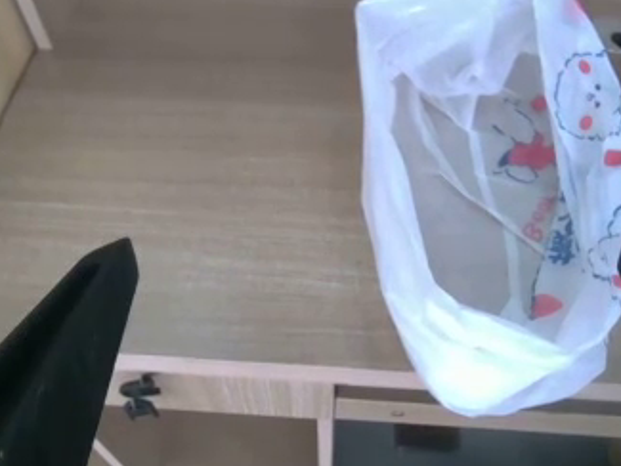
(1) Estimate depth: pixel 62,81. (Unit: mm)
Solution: 587mm
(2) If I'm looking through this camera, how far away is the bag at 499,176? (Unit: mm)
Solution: 515mm
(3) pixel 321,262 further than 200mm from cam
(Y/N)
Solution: Y
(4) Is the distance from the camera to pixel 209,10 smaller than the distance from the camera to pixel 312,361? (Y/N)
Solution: N
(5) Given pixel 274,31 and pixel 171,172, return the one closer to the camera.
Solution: Pixel 171,172
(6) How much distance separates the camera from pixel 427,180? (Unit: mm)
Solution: 509mm
